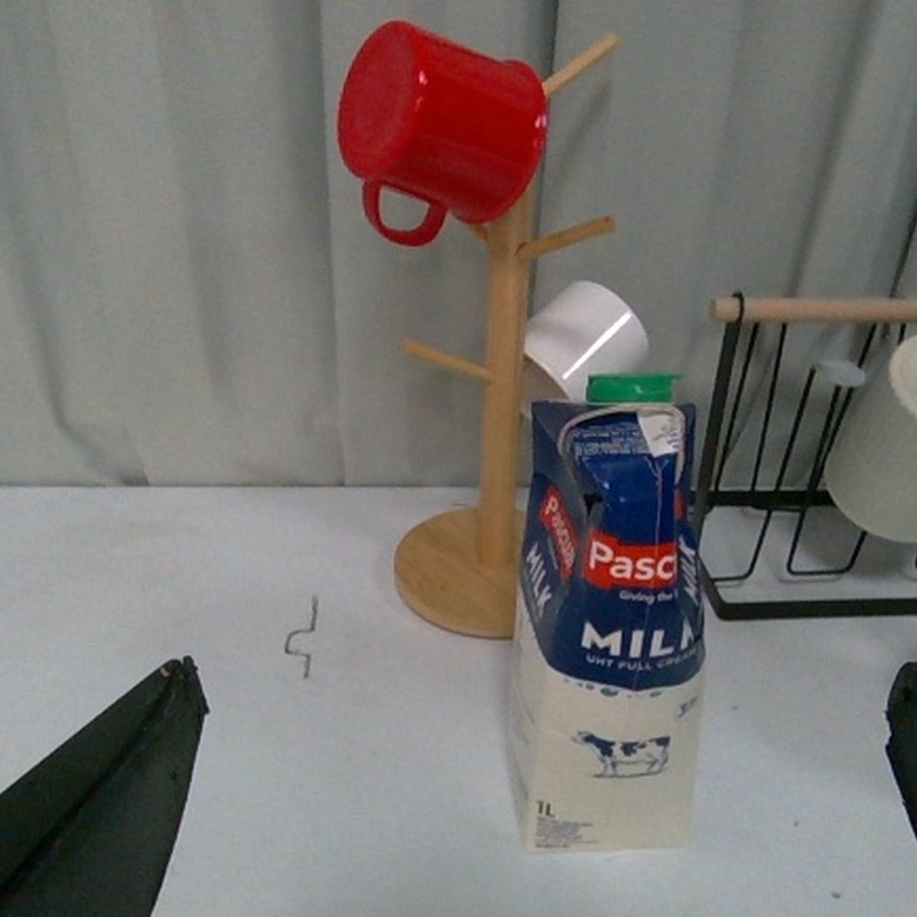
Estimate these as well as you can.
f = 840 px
distance from fingertips to the milk	7.2 in
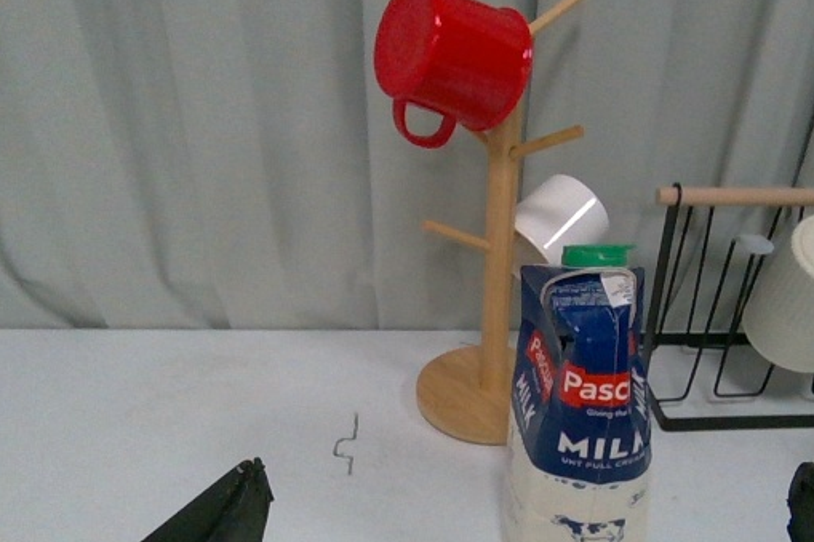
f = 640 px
distance from fingertips to the milk @ (578, 437)	7.4 in
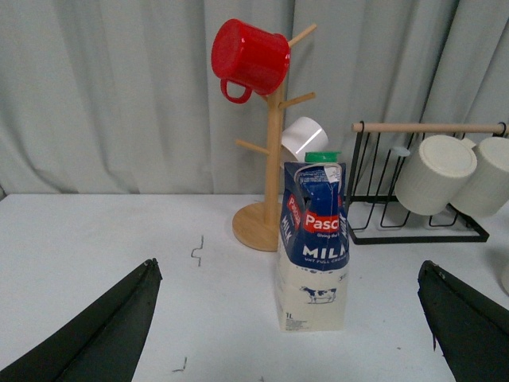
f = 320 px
distance from fingertips to the red mug @ (252, 53)	11.7 in
